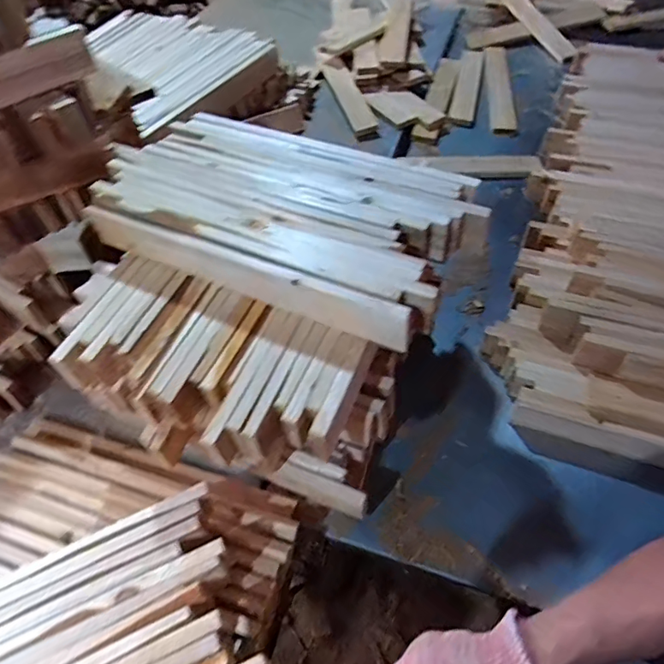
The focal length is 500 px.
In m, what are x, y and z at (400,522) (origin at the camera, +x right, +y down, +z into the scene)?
(0.106, 0.296, 0.778)

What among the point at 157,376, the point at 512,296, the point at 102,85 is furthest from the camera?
the point at 512,296

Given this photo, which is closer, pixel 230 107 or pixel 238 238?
pixel 238 238

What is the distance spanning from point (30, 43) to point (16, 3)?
0.051 metres

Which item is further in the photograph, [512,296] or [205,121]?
[512,296]

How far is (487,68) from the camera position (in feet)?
5.362

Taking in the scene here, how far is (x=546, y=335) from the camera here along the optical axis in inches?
36.12

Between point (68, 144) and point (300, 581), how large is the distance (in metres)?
1.090

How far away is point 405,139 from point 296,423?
3.519 feet

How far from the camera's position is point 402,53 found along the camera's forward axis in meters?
1.534

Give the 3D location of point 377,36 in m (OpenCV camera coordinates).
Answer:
(0.147, -0.950, 1.608)

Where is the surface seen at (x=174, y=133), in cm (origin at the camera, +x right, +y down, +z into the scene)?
(-26.4, -33.1, 83.5)

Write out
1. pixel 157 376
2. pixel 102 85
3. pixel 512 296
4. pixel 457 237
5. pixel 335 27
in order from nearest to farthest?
pixel 157 376
pixel 457 237
pixel 102 85
pixel 512 296
pixel 335 27

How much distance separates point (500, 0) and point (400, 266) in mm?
1807

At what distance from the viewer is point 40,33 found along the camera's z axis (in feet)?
2.583

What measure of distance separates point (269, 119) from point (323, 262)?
37.91 inches

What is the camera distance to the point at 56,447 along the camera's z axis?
0.811 m

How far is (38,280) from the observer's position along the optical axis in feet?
3.114

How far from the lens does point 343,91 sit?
4.950 feet

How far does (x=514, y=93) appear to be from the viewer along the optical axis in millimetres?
1554

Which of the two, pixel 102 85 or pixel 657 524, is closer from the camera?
pixel 657 524

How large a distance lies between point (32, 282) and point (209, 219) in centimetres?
48.0

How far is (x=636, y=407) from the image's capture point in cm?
80.4
